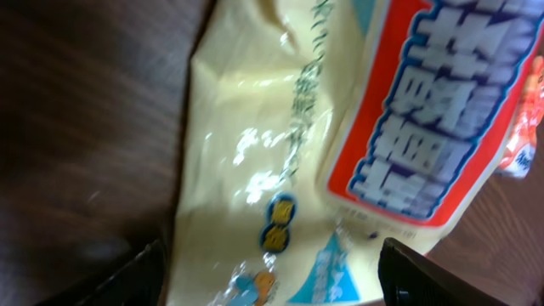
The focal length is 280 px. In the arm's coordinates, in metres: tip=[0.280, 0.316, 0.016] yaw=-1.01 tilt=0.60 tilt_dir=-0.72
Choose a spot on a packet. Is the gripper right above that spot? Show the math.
Packet: pixel (284, 229)
Going straight down, the gripper lands at: (253, 238)
Gap right in the image ≈ 0.013 m
Gap up in the image ≈ 0.001 m
Image right, in the arm's axes = (cos(yaw), sin(yaw)) = (cos(-1.01), sin(-1.01)) = (0.532, -0.847)
Image up, in the arm's axes = (-sin(yaw), cos(yaw)) = (0.847, 0.532)
Move = gap right × image right + gap up × image up = 0.013 × (0.532, -0.847) + 0.001 × (0.847, 0.532) = (0.008, -0.010) m
New position = tip + move = (0.280, 0.316) + (0.008, -0.010) = (0.288, 0.306) m
Distance to move = √(0.008² + (-0.010)²) = 0.013 m
Lined up (within 0.02 m)? 0.013 < 0.02, so yes
